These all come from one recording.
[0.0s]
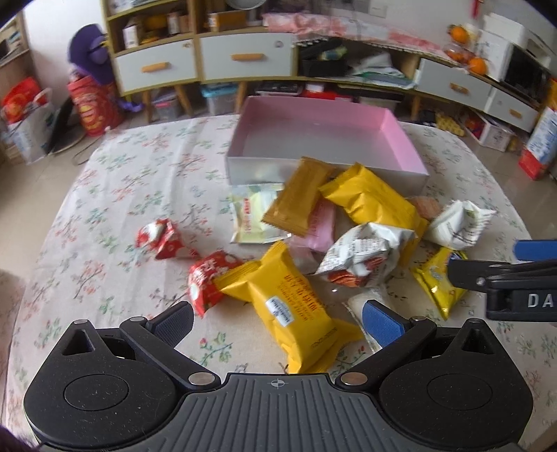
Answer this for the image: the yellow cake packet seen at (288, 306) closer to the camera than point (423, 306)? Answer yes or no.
Yes.
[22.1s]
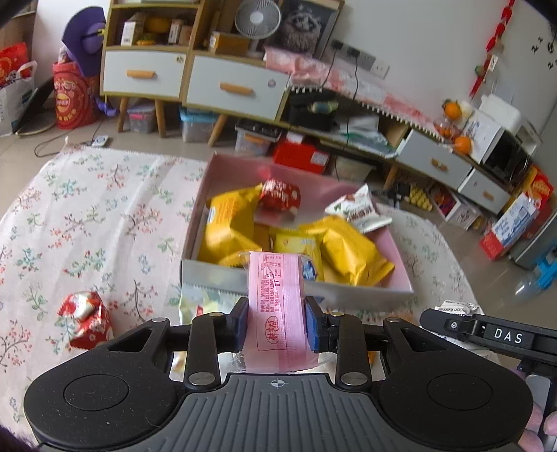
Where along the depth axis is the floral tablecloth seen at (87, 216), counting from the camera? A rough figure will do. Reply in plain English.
The floral tablecloth seen at (87, 216) sits about 263 millimetres away.
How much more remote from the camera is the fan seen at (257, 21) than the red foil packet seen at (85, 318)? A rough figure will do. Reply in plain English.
580 millimetres more distance.
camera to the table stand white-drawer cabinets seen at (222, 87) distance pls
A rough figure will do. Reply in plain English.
The depth is 842 millimetres.
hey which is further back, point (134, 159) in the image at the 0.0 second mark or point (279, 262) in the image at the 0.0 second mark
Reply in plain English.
My answer is point (134, 159) in the image at the 0.0 second mark.
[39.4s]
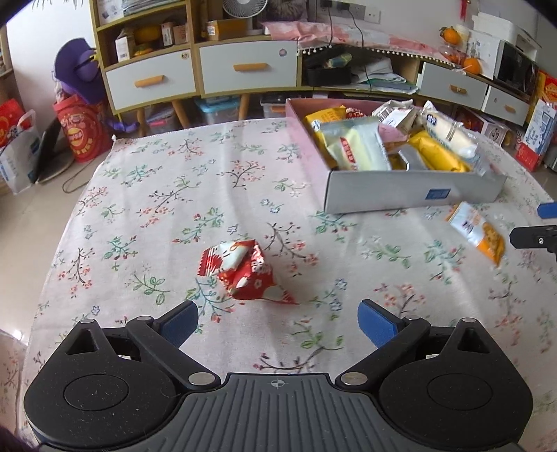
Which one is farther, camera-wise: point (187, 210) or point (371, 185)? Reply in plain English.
Point (187, 210), it's more distant.
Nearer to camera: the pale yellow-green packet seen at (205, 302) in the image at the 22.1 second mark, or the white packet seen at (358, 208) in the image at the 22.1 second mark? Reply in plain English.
The pale yellow-green packet is closest.
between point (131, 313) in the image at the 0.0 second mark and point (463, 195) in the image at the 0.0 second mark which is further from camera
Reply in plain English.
That's point (463, 195) in the image at the 0.0 second mark.
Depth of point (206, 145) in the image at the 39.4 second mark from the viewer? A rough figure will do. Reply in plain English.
It's 339 millimetres away.
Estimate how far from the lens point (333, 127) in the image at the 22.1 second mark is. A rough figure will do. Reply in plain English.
It's about 1007 millimetres away.
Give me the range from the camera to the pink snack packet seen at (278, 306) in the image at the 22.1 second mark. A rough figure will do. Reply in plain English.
Roughly 138 millimetres.
